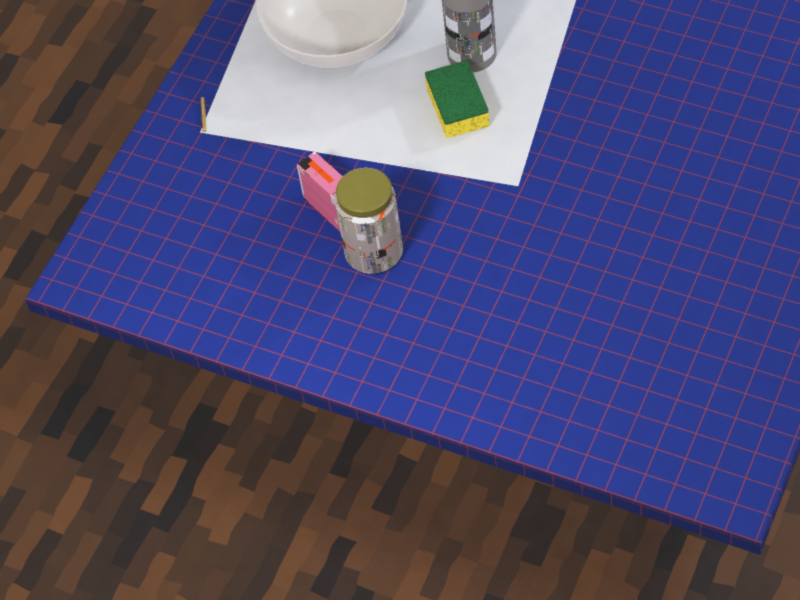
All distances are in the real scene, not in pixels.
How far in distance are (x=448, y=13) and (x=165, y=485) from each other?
110.6cm

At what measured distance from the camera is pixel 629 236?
250.4 cm

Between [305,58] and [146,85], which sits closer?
[305,58]

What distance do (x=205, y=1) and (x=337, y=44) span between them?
1311 millimetres

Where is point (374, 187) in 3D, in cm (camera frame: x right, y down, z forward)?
(-3.0, -13.0, 242.0)

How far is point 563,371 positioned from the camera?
240.4 centimetres

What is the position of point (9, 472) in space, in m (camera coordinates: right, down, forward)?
(-0.638, 0.282, 3.412)

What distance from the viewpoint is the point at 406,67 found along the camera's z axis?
268.6 centimetres

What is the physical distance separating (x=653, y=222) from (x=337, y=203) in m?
0.386

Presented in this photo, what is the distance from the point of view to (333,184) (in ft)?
8.203

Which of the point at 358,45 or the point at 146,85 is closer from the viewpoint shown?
the point at 358,45

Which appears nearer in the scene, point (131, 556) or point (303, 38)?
point (303, 38)

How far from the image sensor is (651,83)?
2.636m

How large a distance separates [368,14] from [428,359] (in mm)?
544

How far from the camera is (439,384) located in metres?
2.409

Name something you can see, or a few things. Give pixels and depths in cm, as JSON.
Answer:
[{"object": "jar", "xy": [368, 220], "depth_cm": 241.6}]

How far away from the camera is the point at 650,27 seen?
2.689 metres

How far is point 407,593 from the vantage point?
3.225 metres
